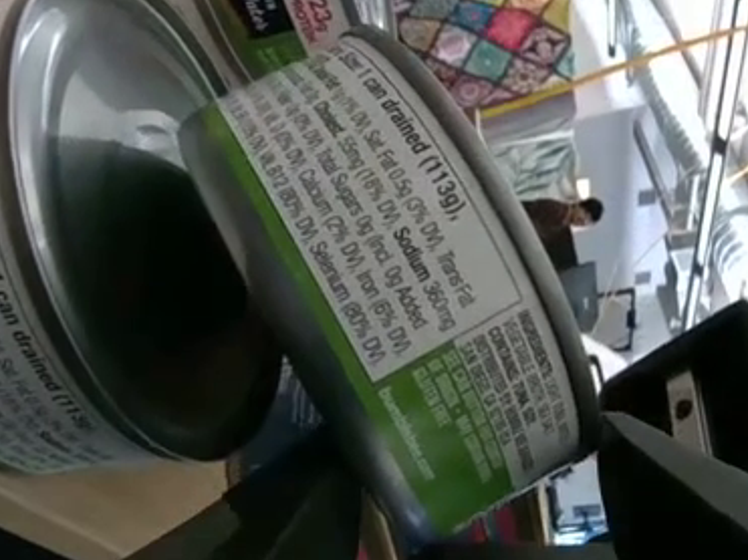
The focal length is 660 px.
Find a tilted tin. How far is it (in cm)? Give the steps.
Position in the image: (398, 295)
Edge pixels: (283, 345), (524, 210)
Apparent span = √((524 − 283)² + (345 − 210)²) = 276 px
True span ≈ 3.6 cm
Distance = focal length × true span / apparent span = 660 × 3.6 / 276 = 8.6 cm
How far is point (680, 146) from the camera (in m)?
4.360
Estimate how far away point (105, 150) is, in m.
0.099
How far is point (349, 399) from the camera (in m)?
0.084
